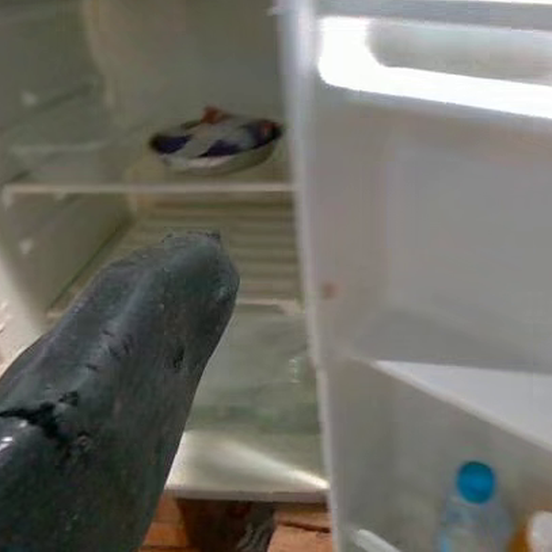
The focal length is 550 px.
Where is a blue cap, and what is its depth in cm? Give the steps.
Pixel: (475, 478)
Opposite edges: (476, 461), (476, 502)
Span in the image = 502 − 461 = 41 px
Real span ≈ 3.1 cm
Depth = focal length × real span ÷ span in the image = 550 × 3.1 ÷ 41 = 41.6 cm
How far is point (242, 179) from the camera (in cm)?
61.0
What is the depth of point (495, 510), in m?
0.440
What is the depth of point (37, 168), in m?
0.613
